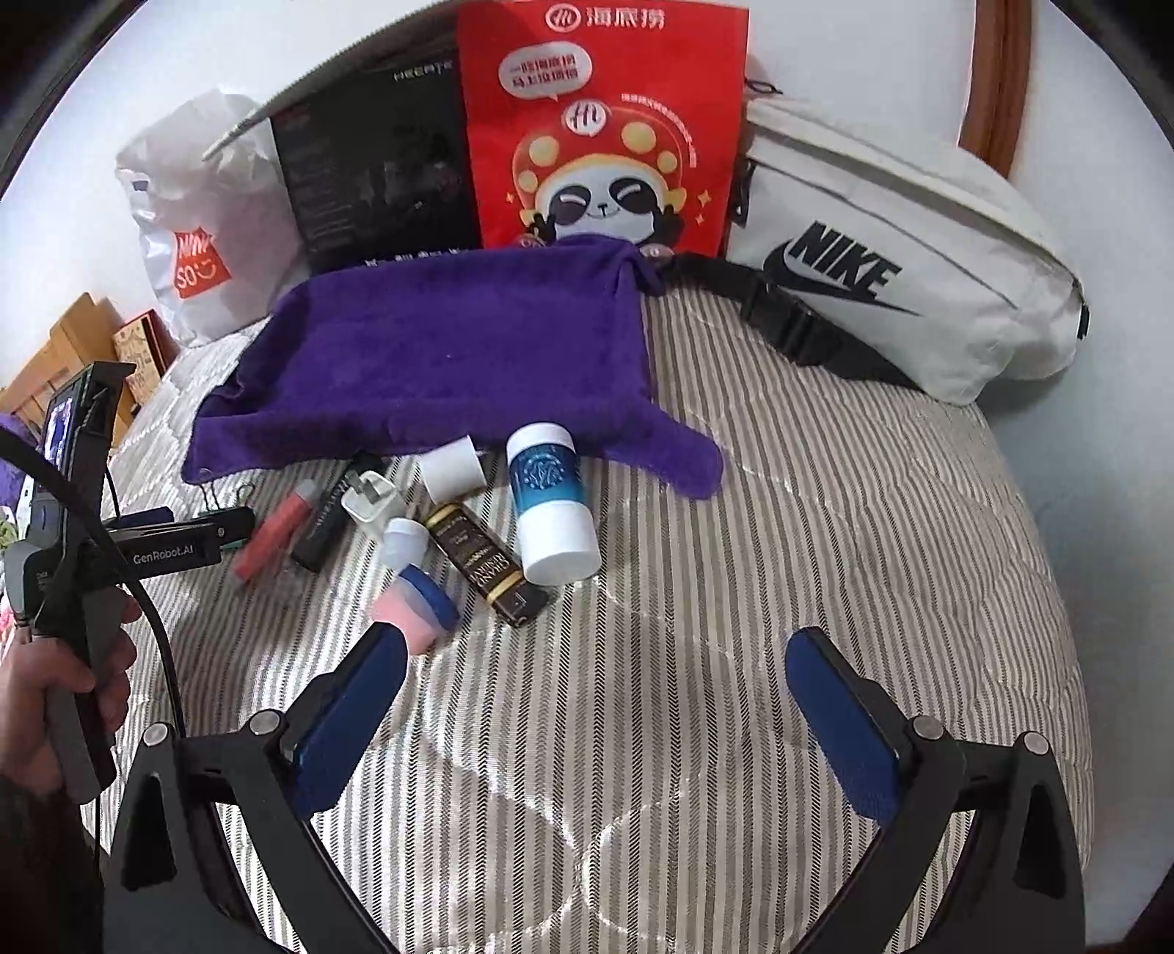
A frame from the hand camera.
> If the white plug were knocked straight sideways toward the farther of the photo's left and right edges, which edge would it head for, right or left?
right
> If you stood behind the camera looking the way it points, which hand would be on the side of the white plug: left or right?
left
